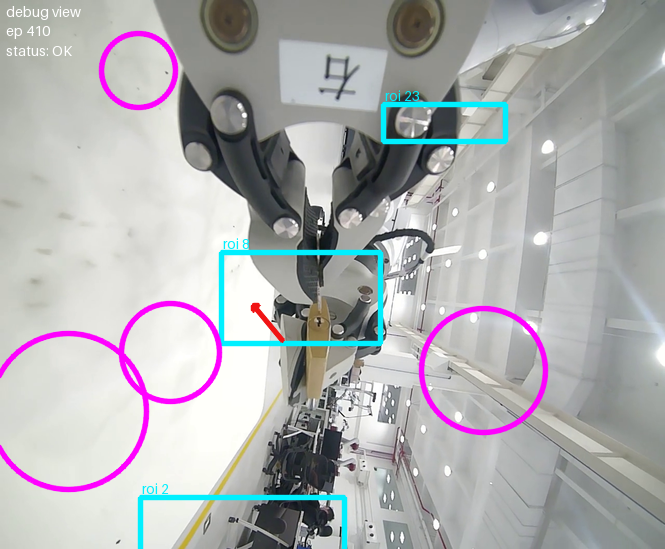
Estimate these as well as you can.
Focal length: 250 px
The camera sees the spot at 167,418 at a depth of 0.257 metres.
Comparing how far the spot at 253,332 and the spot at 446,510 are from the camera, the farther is the spot at 446,510.
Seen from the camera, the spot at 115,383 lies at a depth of 0.190 metres.
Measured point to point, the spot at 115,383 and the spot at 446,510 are 6.270 metres apart.
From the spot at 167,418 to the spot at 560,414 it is 3.876 metres.
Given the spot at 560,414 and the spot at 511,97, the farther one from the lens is the spot at 511,97.
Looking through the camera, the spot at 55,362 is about 0.143 metres away.
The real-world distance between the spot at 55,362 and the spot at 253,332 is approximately 0.344 metres.
